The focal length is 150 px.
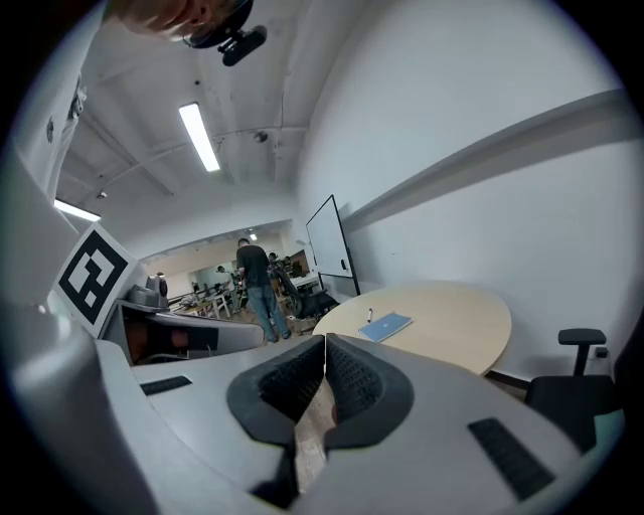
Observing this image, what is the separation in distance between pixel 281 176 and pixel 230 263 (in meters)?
3.81

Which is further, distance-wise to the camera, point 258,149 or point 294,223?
point 294,223

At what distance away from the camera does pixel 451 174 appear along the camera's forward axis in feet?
2.38

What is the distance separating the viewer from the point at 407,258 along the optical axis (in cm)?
127.8

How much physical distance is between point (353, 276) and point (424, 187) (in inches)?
41.78

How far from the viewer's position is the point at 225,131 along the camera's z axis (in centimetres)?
166.3

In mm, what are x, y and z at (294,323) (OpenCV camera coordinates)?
(-644, 1341, 3004)

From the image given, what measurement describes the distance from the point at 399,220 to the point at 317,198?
1581mm

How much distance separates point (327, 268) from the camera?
2.29 m

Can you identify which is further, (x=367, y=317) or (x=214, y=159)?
(x=214, y=159)

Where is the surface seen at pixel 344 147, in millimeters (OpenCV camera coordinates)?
(212, -1220, 1431)

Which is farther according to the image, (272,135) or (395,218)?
(272,135)

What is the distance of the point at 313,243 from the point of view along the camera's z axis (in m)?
2.68

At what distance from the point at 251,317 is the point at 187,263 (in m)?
3.55

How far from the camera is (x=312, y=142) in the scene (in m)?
2.08

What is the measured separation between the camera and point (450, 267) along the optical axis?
0.91m

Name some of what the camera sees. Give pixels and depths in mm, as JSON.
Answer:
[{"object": "notebook", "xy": [384, 327], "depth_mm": 653}]

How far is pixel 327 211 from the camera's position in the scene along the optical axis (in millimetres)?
1836
